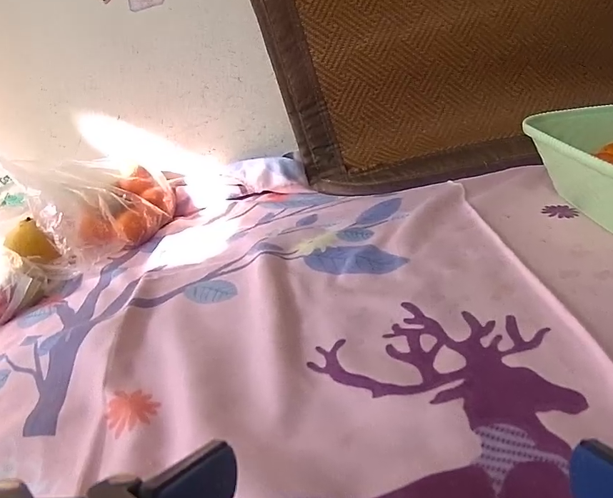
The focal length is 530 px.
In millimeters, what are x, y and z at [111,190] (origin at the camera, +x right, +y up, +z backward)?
(-181, 57, -467)

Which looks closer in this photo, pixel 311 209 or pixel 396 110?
pixel 311 209

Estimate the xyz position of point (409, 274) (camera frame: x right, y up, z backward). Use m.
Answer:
(0.058, -0.014, -0.297)

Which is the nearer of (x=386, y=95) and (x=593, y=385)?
(x=593, y=385)

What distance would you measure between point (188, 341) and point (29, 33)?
0.393m

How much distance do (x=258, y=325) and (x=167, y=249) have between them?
16.6 centimetres

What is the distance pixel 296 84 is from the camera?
0.492 metres

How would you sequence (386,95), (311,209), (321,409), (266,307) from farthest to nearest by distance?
(386,95) → (311,209) → (266,307) → (321,409)

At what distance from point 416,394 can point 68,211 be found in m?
0.330

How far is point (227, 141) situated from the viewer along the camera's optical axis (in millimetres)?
527

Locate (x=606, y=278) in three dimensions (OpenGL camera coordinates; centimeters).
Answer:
(15.6, -1.2, -24.7)

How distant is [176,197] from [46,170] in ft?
0.445

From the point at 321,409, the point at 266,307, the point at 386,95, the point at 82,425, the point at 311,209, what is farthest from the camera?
the point at 386,95

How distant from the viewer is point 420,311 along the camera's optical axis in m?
0.262

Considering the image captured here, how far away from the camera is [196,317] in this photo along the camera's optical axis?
31.0 cm

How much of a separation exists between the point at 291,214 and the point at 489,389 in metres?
0.260

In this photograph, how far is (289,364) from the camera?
0.817 ft

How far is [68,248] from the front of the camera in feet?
1.323

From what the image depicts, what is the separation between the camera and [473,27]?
45.5 cm

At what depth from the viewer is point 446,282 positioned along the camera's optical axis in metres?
0.280

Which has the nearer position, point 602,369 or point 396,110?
point 602,369

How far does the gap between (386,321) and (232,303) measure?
0.099m

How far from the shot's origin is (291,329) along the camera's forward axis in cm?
27.4
